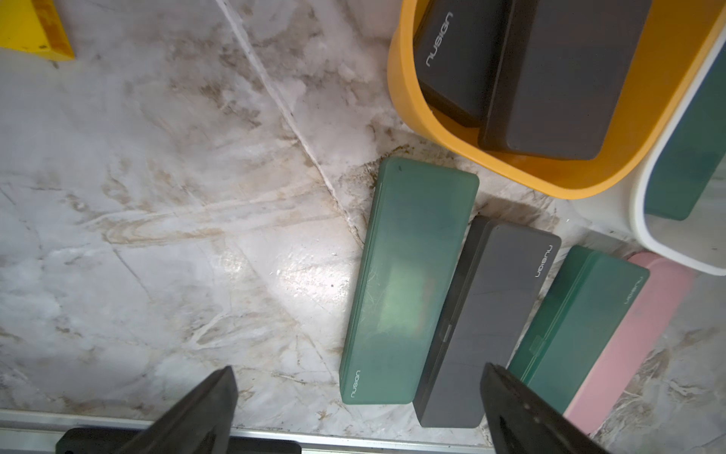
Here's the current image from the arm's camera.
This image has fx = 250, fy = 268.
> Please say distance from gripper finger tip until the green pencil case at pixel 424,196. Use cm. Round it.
roughly 12 cm
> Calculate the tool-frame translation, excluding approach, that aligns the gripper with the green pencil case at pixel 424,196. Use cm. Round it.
Move 5 cm to the right and 3 cm up.
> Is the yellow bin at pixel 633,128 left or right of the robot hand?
Pretty sure it's right.
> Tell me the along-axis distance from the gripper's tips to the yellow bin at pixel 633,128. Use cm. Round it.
Approx. 10 cm.
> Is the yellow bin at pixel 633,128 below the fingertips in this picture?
No.
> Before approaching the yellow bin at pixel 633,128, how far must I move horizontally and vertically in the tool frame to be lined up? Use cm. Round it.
To center the yellow bin at pixel 633,128 on the tool axis, the gripper moves 16 cm to the right and 7 cm up.
